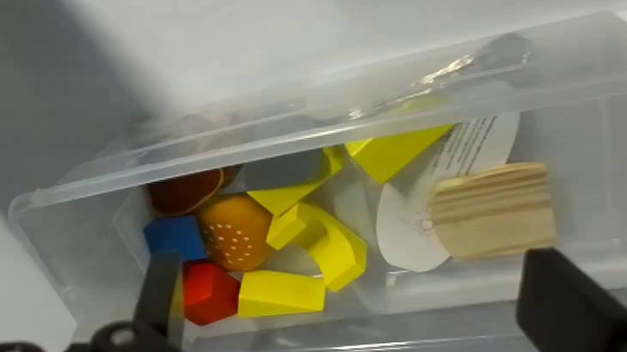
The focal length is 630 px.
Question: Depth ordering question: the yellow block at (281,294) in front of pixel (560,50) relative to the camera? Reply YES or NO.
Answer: NO

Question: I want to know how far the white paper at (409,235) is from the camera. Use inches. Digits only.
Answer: 16.8

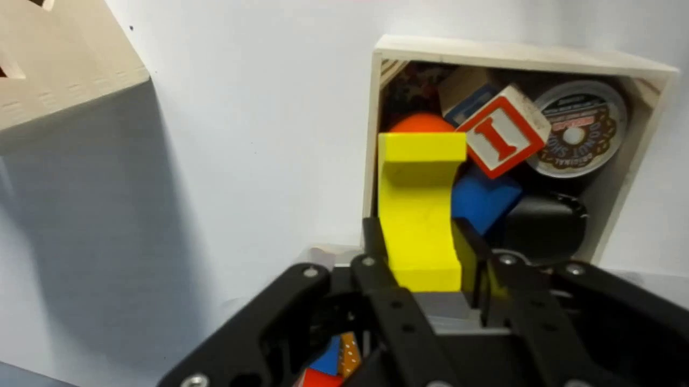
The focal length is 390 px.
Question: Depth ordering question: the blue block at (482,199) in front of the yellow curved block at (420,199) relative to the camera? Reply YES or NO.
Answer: NO

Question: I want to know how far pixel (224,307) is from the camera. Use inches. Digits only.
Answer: 14.3

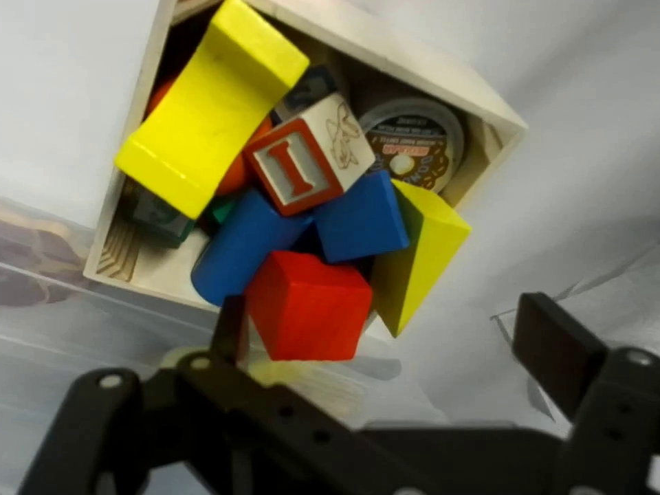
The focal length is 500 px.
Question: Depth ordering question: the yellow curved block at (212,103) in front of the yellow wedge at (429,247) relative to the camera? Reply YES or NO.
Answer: YES

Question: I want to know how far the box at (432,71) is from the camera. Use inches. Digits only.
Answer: 7.2

